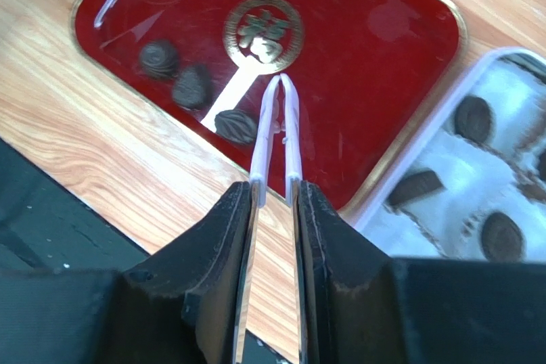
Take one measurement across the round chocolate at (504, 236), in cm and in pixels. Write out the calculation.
True size ≈ 2.6 cm
Edges: (480, 236), (523, 236)
Apparent size = 523 - 480 = 43 px
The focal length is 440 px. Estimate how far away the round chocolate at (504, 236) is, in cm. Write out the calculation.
Depth = focal length * true size / apparent size = 440 * 2.6 / 43 = 26.6 cm
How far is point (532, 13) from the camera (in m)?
0.292
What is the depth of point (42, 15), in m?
0.330
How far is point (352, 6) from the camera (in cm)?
30.2
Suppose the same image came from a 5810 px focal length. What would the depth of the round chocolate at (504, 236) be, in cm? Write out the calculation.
Depth = focal length * true size / apparent size = 5810 * 2.6 / 43 = 351.3 cm
